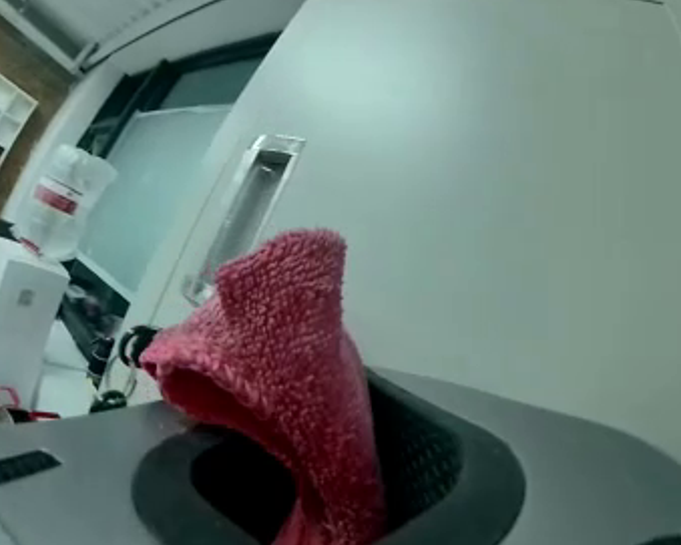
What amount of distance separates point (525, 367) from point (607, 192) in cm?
7.6

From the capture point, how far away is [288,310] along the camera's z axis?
0.062 metres

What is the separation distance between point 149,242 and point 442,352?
173.9 cm

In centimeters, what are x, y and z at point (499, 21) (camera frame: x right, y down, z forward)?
(9.7, -14.7, 13.1)

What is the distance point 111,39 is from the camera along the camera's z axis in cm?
224.2

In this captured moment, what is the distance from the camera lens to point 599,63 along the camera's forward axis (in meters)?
0.103

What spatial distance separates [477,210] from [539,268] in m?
0.033

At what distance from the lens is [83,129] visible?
2.437 metres

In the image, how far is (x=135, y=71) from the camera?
2390 millimetres

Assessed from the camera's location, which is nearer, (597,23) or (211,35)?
(597,23)

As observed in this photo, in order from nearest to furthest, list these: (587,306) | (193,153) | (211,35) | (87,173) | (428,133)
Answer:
(587,306), (428,133), (87,173), (193,153), (211,35)

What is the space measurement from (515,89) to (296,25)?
0.201m

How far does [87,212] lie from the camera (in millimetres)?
1017

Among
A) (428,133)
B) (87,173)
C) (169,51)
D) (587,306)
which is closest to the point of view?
(587,306)

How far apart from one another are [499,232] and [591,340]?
5.2 cm

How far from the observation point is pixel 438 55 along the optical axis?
142 millimetres

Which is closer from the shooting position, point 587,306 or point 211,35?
point 587,306

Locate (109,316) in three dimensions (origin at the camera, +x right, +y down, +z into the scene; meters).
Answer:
(-1.574, 0.351, 1.811)

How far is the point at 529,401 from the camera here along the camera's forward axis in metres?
0.092

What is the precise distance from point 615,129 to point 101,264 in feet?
7.402

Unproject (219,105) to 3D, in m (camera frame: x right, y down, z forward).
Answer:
(-0.743, -0.994, 1.590)

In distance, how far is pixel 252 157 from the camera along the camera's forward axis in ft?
0.573

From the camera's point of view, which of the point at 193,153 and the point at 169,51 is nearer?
the point at 193,153
